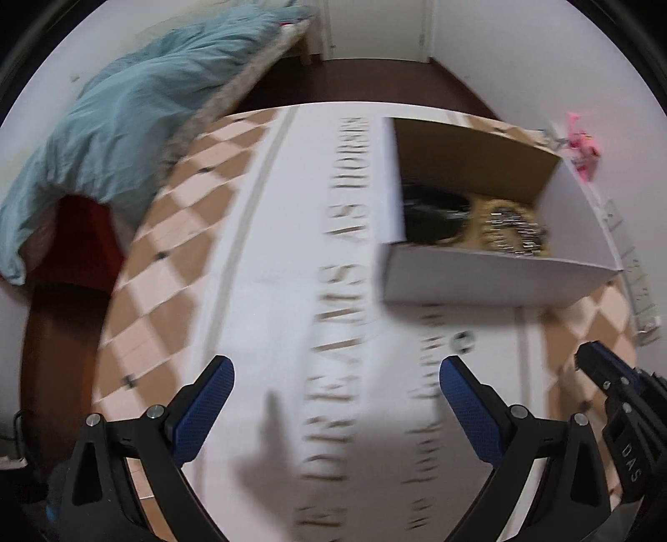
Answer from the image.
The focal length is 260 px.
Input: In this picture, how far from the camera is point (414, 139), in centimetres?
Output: 17.0cm
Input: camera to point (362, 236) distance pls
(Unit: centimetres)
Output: 19.5cm
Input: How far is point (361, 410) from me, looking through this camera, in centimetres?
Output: 14.1cm
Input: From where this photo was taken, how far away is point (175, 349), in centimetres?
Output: 16.3cm
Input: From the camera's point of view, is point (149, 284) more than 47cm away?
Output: No
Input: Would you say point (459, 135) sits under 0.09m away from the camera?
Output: No
